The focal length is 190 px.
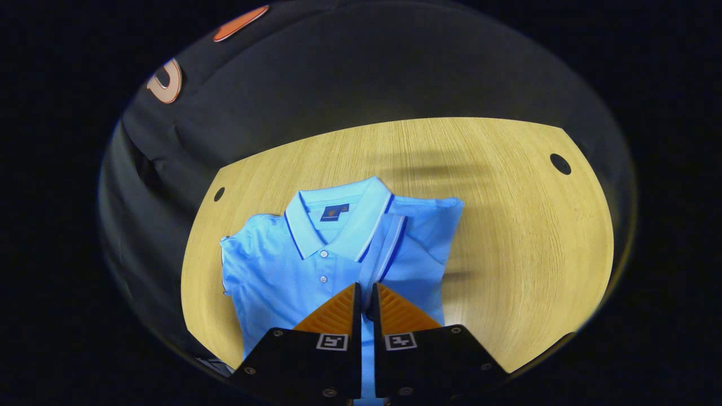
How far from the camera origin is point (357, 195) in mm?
254

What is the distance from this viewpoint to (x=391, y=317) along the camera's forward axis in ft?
0.293

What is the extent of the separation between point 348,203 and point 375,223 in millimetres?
57

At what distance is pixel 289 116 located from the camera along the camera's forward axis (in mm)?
312

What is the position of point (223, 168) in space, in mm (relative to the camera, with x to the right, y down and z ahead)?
(-493, -157, 492)

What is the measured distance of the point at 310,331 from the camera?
0.234ft

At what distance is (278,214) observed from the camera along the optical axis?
28.9cm

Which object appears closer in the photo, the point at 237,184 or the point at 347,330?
the point at 347,330

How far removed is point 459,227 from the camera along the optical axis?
18.8 centimetres

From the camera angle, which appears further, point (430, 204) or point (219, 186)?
point (219, 186)

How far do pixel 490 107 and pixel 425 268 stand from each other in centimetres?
35.0

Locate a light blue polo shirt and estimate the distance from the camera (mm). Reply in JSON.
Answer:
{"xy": [282, 270], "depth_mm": 229}

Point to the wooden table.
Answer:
(519, 225)

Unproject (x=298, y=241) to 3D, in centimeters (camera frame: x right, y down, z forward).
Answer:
(-9.0, 5.4, 24.4)

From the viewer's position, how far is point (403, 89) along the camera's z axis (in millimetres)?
240

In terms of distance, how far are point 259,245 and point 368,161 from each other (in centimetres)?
24.1

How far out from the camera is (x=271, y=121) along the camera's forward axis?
1.053 ft

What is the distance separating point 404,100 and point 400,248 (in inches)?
11.08
